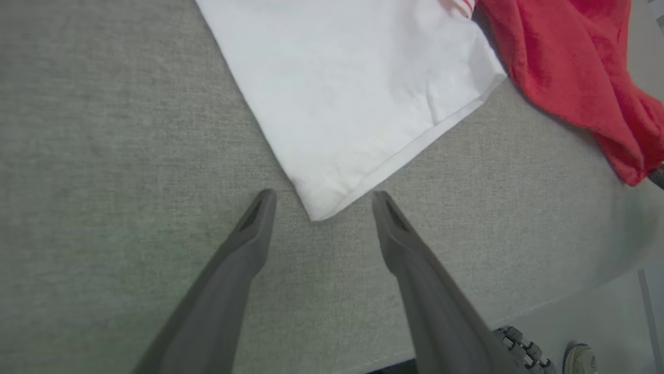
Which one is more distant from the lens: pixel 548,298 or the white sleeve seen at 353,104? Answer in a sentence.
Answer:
Pixel 548,298 is further away.
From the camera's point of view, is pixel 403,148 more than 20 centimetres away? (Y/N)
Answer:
N
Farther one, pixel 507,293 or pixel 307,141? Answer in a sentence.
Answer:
Pixel 507,293 sits farther back.
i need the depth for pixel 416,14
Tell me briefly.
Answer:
Around 13.0 centimetres.
